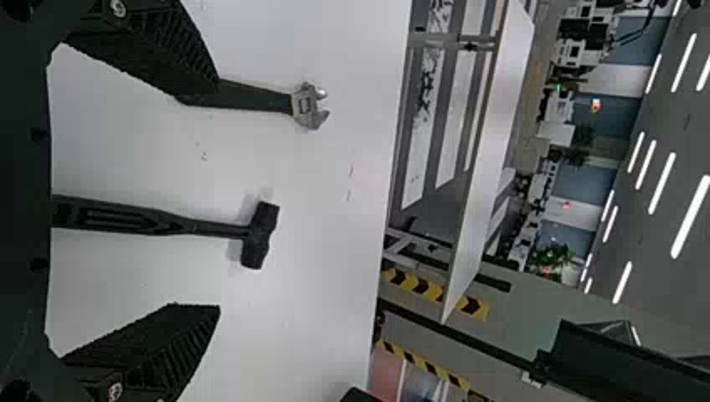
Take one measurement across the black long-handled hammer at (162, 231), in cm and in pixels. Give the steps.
Actual size ≈ 17.5 cm
Edge pixels: (68, 228), (269, 236)
Apparent size = √((269 − 68)² + (236 − 228)²) = 201 px
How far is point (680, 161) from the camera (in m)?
6.080
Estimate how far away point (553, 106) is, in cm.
771.7
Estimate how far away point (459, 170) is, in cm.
391.3
